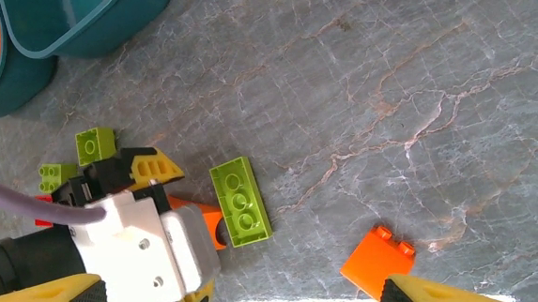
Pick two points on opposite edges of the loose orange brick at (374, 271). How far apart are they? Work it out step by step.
True size ~ 3.9 cm
Opposite edges: (361, 289), (397, 241)
Size in the image = sqrt((397 - 361)**2 + (289 - 241)**2) = 60 px
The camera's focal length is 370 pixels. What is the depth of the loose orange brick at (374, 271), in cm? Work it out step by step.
Distance = focal length * true size / size in the image = 370 * 3.9 / 60 = 24.1 cm
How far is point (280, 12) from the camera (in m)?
0.27
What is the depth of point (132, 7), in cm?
28.7
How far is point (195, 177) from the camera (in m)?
0.31
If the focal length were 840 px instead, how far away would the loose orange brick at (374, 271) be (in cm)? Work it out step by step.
Distance = focal length * true size / size in the image = 840 * 3.9 / 60 = 54.6 cm
